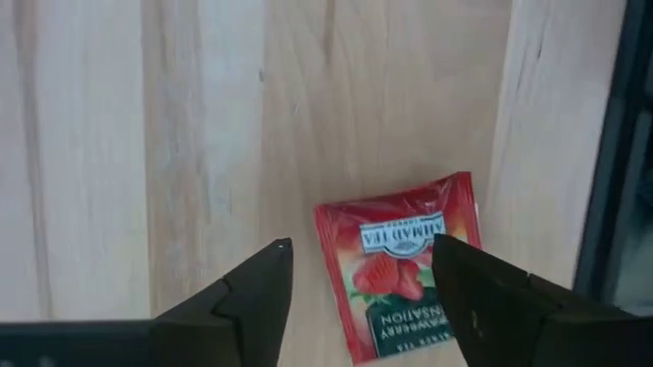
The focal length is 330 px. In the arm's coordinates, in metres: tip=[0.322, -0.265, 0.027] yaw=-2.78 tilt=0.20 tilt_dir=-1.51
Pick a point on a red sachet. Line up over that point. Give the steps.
Red sachet: at (403, 259)
Spot straight below the gripper: (350, 223)
Error right in the image ≈ 0.023 m
Error up in the image ≈ -0.016 m
Image right, in the arm's axes = (cos(yaw), sin(yaw)) = (cos(-2.78), sin(-2.78)) = (-0.935, -0.354)
Image up, in the arm's axes = (-sin(yaw), cos(yaw)) = (0.354, -0.935)
Move = error right · image right + error up · image up = 0.023 · (-0.935, -0.354) + (-0.016) · (0.354, -0.935) = (-0.027, 0.007) m
Goal = tip + move = (0.322, -0.265) + (-0.027, 0.007) = (0.295, -0.258) m
Length of the move = √((-0.027)² + 0.007²) = 0.028 m
Lined up before the move (within 0.02 m)? 0.028 ≥ 0.02, so no
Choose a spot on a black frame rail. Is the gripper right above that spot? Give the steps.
Black frame rail: at (612, 153)
Spot straight below the gripper: (350, 223)
Error right in the image ≈ 0.111 m
Error up in the image ≈ 0.028 m
Image right, in the arm's axes = (cos(yaw), sin(yaw)) = (cos(-2.78), sin(-2.78)) = (-0.935, -0.354)
Image up, in the arm's axes = (-sin(yaw), cos(yaw)) = (0.354, -0.935)
Move = error right · image right + error up · image up = 0.111 · (-0.935, -0.354) + 0.028 · (0.354, -0.935) = (-0.094, -0.065) m
Goal = tip + move = (0.322, -0.265) + (-0.094, -0.065) = (0.228, -0.330) m
Length of the move = √((-0.094)² + (-0.065)²) = 0.114 m
Lined up (within 0.02 m)? 0.114 ≥ 0.02, so no
